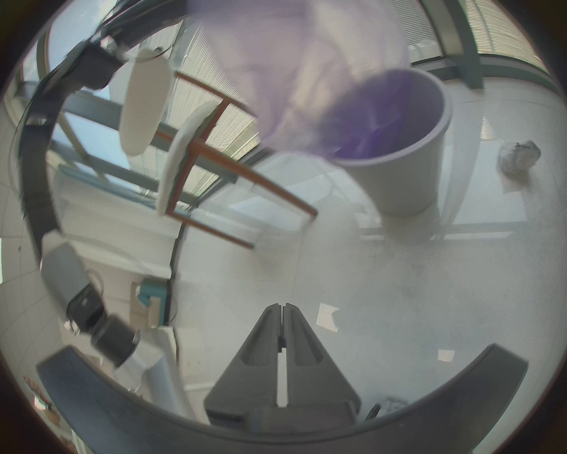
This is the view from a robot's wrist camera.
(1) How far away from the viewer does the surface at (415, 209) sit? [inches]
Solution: 10.1
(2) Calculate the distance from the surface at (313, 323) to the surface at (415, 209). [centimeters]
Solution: 38.0
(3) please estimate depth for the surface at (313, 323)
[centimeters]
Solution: 38.0
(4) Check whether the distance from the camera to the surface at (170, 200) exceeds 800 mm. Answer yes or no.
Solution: No
